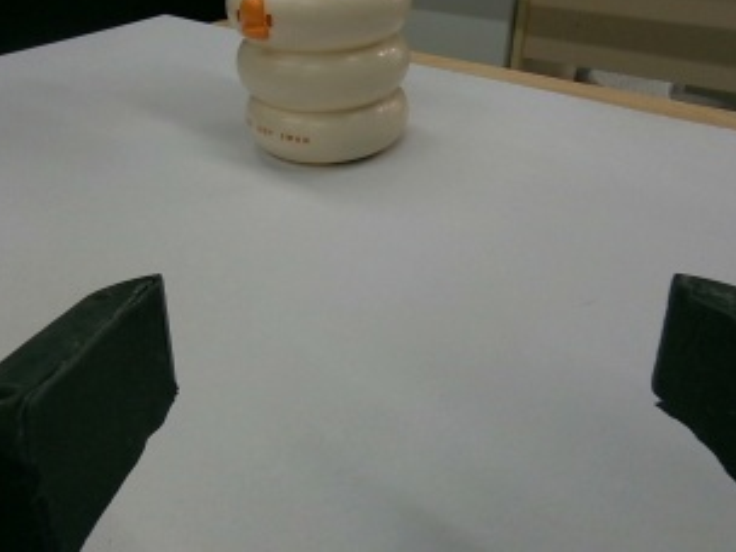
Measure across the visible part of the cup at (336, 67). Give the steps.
Actual size ≈ 9.5 cm
Endpoints: (238, 67), (407, 67)
Apparent size = 407 - 238 = 169 px
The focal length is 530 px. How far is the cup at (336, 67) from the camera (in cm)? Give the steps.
Depth = focal length * actual size / apparent size = 530 * 9.5 / 169 = 29.8 cm
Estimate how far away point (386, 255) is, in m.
0.243
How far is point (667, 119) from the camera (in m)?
0.358
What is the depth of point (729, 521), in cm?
14.3
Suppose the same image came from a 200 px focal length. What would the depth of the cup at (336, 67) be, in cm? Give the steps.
Depth = focal length * actual size / apparent size = 200 * 9.5 / 169 = 11.2 cm
